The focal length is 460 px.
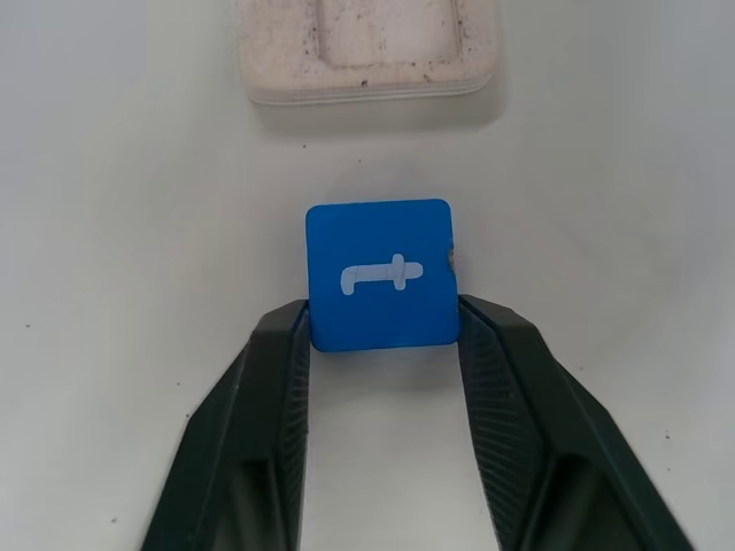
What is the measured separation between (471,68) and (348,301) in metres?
0.06

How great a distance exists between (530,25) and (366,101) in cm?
4.4

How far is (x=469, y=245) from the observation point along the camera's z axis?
10.8cm

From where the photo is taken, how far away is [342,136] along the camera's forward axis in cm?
10.8

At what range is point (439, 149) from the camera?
0.354ft

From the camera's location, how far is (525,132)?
0.357 feet

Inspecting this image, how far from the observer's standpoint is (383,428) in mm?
97

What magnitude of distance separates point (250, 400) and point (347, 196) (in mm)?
58

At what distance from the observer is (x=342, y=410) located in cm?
9.9

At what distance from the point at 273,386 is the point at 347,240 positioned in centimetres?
3.6

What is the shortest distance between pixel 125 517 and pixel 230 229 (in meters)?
0.07

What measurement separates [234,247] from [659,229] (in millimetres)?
102

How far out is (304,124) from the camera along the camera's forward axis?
0.354ft

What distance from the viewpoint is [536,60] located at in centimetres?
10.9

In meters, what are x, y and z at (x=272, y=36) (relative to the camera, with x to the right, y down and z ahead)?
(-0.019, -0.052, 0.098)

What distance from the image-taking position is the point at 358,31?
0.10m

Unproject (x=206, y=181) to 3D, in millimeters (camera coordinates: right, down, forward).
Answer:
(-37, -22, 108)

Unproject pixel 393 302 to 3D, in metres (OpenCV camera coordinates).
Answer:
(0.006, 0.006, 0.091)
